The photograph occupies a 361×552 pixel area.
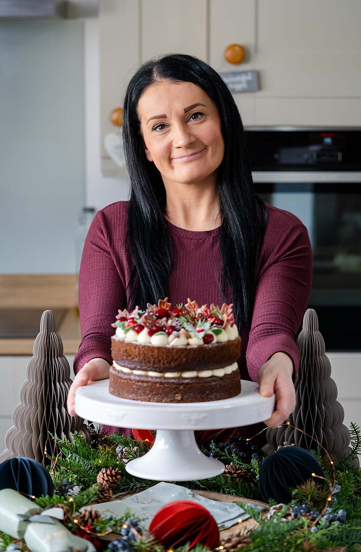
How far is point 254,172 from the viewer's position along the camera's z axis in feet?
8.13

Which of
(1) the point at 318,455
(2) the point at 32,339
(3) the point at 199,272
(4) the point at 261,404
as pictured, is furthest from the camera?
(2) the point at 32,339

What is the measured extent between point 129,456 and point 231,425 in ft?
0.97

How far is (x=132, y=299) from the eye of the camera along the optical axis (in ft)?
4.70

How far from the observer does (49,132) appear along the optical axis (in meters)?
2.93

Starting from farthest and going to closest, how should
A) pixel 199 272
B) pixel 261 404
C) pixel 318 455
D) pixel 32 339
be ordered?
pixel 32 339, pixel 199 272, pixel 318 455, pixel 261 404

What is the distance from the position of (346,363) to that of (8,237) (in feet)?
5.29

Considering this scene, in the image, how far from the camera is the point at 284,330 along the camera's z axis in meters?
1.22

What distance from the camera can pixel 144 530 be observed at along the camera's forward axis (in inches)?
32.4

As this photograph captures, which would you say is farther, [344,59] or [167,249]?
[344,59]

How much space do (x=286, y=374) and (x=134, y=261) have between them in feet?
1.77

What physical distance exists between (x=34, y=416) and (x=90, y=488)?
27 centimetres

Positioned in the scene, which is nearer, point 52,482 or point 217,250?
point 52,482

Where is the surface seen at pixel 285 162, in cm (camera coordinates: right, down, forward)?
(40, -43, 246)

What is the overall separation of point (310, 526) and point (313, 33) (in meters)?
1.96

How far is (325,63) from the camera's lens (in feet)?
7.77

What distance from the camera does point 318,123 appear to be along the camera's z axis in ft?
7.90

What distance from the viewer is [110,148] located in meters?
2.49

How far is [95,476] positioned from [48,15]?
1944 mm

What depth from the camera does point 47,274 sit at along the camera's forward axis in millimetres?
3002

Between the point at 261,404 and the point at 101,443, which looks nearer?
the point at 261,404

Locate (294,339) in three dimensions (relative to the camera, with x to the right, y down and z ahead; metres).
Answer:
(0.23, 0.13, 1.28)

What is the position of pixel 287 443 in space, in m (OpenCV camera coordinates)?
(0.20, 0.31, 1.18)
